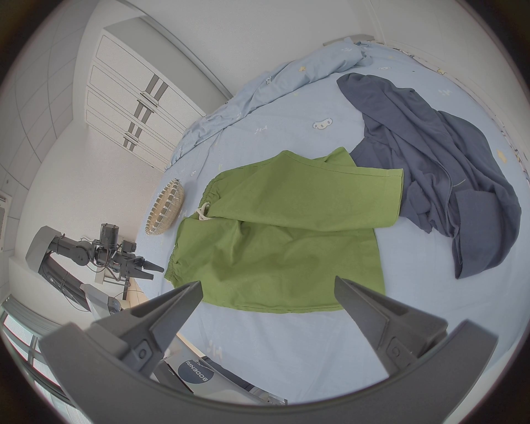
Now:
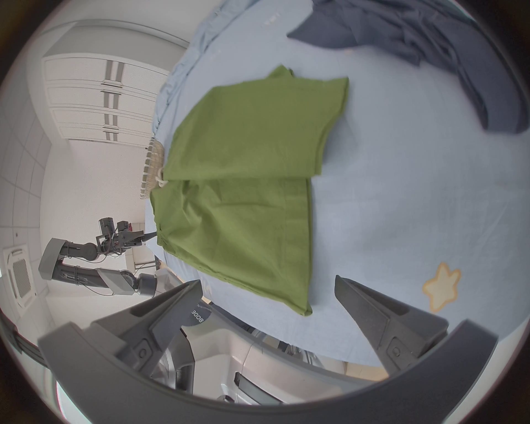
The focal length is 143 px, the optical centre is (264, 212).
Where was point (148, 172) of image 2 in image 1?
[165, 214]
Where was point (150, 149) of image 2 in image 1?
[173, 192]
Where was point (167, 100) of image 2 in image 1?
[196, 141]
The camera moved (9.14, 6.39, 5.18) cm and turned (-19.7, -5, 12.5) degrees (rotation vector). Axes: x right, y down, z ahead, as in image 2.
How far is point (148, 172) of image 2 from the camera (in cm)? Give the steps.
Same point in image 1: (165, 214)
Lens distortion: too large to triangulate
Depth by eye ≈ 41.2 cm
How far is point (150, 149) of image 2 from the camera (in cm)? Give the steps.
Same point in image 1: (173, 192)
Lens distortion: too large to triangulate
Depth by eye ≈ 40.7 cm
